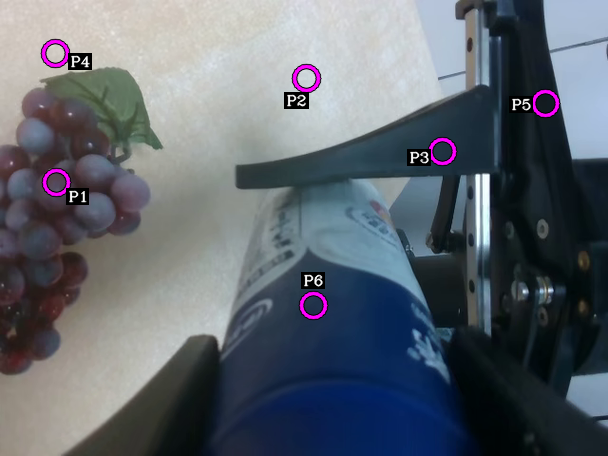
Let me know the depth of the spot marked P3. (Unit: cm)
approx. 16.0 cm
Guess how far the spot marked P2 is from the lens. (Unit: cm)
approx. 52.7 cm
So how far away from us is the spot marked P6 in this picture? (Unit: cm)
approx. 10.4 cm
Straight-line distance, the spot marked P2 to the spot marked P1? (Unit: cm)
approx. 30.8 cm
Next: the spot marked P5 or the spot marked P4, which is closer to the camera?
the spot marked P5
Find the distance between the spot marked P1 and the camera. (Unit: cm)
approx. 26.5 cm
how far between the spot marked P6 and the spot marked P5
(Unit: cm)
approx. 9.7 cm
